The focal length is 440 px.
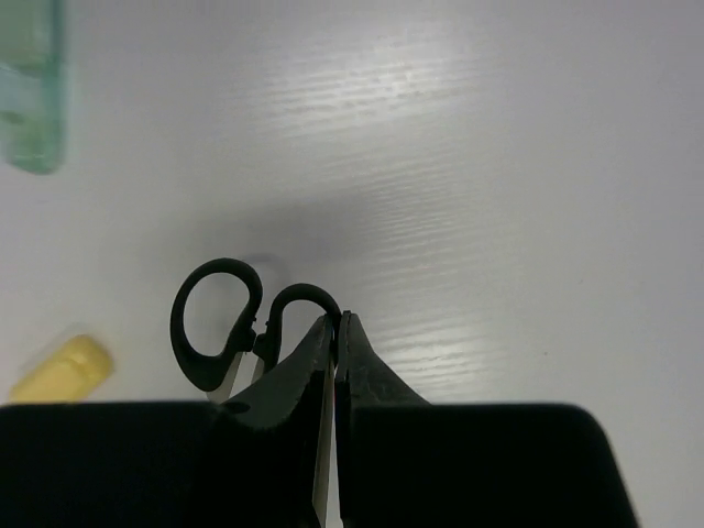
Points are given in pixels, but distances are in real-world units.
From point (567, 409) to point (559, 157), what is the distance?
0.597 ft

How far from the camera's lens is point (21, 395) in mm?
192

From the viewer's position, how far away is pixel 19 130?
170 millimetres

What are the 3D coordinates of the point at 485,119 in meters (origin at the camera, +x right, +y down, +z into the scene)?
(0.056, -0.063, 0.184)

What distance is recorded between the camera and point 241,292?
0.196 metres

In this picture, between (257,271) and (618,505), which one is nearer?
(618,505)

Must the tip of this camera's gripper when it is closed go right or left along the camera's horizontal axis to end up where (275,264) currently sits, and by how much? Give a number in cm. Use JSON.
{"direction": "left", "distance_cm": 3.0}

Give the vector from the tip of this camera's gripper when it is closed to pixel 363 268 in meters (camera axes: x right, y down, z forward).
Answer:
(0.009, -0.018, 0.048)

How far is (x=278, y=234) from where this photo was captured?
19.1cm

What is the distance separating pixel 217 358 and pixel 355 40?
136 millimetres

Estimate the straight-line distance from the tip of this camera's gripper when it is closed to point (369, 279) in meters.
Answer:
0.053

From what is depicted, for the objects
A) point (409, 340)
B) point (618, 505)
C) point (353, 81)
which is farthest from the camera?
point (409, 340)

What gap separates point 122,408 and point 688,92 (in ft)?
0.785

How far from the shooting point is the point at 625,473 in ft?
0.767

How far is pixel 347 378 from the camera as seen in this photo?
3.50 inches

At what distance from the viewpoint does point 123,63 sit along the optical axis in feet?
0.560

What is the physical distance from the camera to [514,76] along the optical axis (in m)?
0.181

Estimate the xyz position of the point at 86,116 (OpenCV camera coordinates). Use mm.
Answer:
(-109, -61, 175)

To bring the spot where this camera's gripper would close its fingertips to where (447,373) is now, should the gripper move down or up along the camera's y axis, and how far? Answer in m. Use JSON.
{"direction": "down", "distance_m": 0.033}

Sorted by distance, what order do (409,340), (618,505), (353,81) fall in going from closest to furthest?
1. (618,505)
2. (353,81)
3. (409,340)

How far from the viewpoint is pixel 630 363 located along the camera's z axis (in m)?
0.217

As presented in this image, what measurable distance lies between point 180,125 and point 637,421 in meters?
0.265

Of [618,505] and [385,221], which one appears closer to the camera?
[618,505]

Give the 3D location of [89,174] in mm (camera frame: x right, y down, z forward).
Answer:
(-111, -39, 180)

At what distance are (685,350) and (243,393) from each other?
9.15 inches
